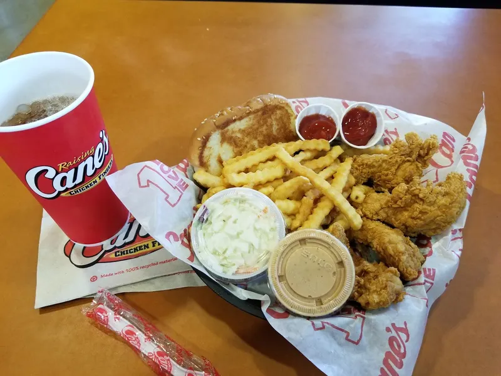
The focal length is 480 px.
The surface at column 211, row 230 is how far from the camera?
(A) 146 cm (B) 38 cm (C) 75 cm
B
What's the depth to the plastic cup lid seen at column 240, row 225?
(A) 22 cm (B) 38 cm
B
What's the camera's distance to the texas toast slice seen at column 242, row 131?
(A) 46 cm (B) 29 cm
A
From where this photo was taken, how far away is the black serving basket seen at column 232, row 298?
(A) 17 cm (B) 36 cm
B
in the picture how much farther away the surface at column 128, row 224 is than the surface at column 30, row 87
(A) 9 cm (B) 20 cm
A
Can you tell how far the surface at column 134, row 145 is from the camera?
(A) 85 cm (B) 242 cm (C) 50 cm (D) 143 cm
C
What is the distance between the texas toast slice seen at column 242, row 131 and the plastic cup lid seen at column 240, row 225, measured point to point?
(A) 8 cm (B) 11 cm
B
